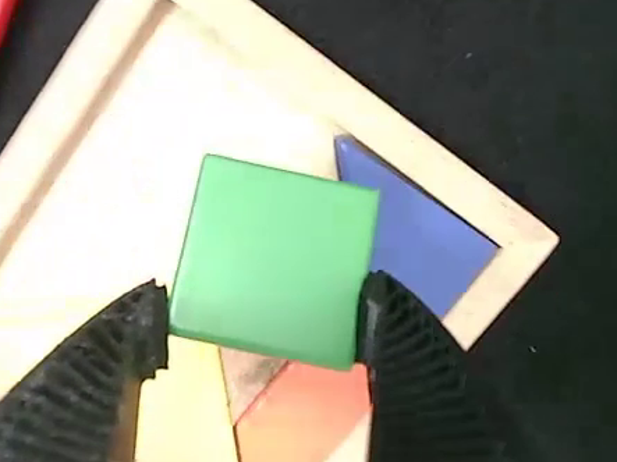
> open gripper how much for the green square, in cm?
4 cm
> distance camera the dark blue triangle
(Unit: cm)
16 cm
